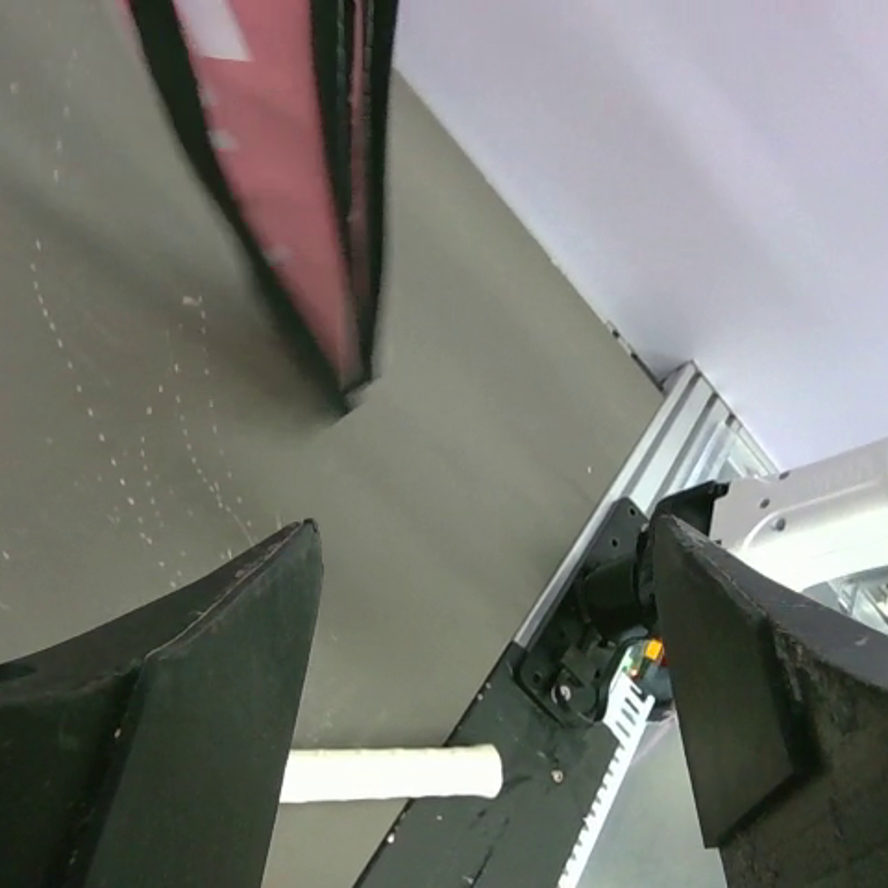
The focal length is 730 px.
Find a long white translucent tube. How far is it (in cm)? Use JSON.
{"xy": [319, 776], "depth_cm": 37.9}
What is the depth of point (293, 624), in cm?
12.9
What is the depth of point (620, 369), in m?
0.694
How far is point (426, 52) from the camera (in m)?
0.688
